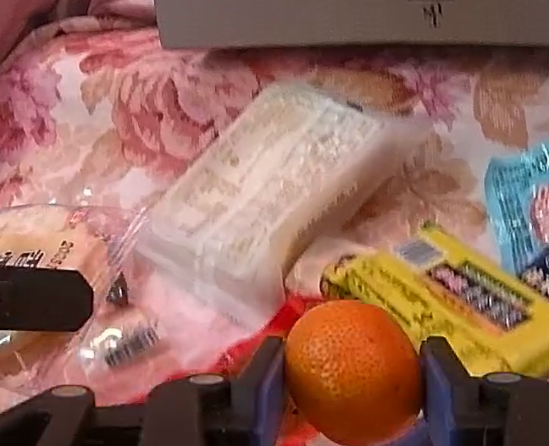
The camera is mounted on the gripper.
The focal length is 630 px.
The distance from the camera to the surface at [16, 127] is 43 cm.
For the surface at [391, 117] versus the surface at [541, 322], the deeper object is the surface at [391, 117].
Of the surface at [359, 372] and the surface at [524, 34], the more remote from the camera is the surface at [524, 34].
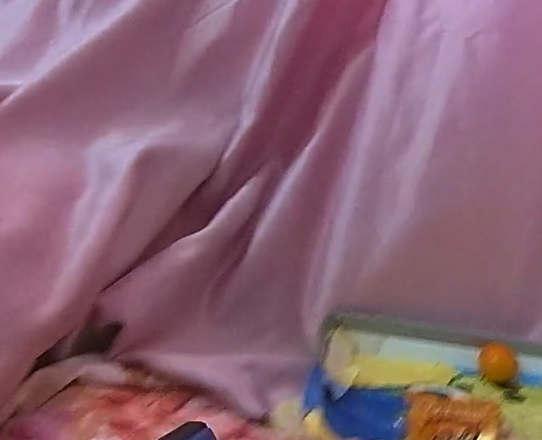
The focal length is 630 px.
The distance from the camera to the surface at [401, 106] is 48 cm.
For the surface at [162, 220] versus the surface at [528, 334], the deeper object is the surface at [528, 334].
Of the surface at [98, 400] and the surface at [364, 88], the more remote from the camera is the surface at [364, 88].
